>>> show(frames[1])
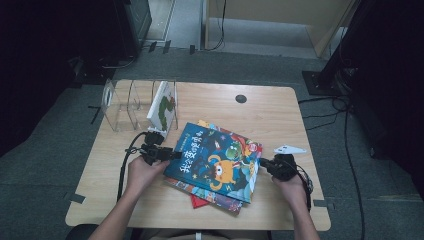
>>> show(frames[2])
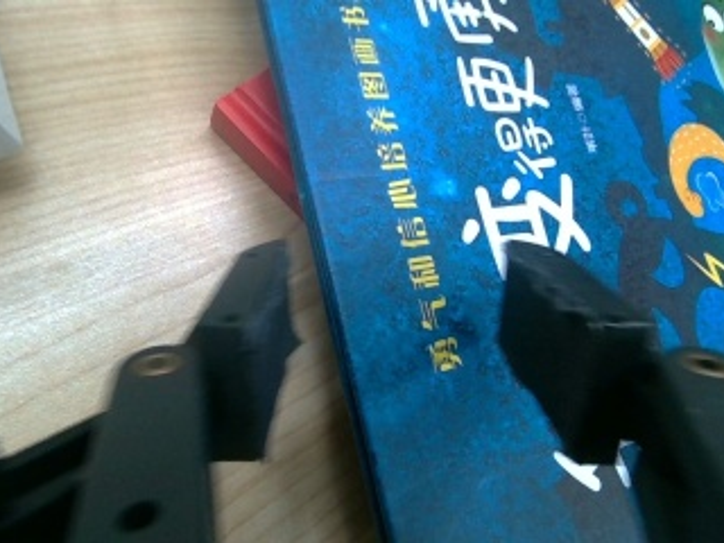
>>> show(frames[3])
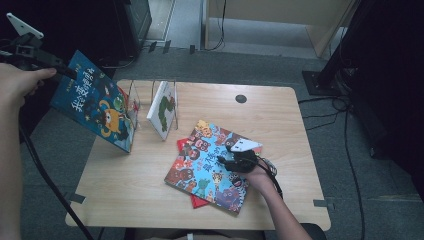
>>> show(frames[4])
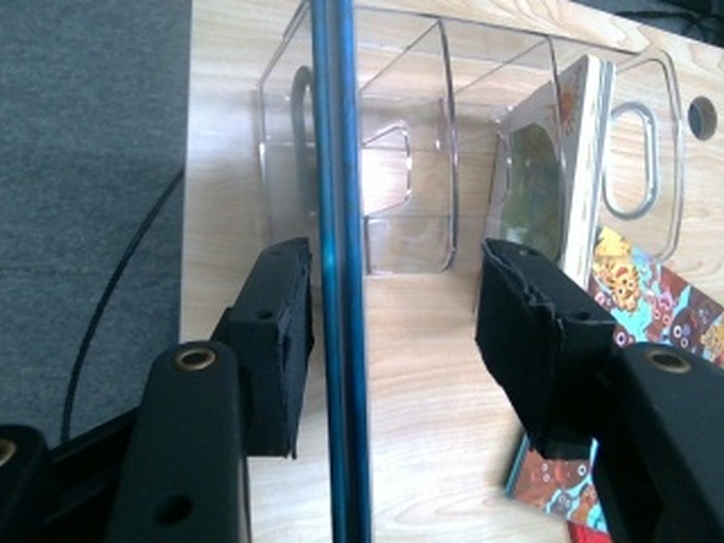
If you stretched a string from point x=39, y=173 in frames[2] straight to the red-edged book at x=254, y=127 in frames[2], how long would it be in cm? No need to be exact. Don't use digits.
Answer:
Five centimetres.
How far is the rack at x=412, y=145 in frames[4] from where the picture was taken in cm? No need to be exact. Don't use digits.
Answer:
Forty-one centimetres.
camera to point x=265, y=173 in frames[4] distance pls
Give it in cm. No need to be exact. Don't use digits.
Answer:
Thirty-six centimetres.
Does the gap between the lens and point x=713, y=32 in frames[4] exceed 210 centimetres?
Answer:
No.
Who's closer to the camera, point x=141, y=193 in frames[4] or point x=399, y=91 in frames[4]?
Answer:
Point x=399, y=91 in frames[4].
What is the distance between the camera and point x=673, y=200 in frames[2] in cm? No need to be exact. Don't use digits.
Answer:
Sixteen centimetres.
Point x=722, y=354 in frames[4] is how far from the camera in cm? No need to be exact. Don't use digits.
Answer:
Fifty-five centimetres.
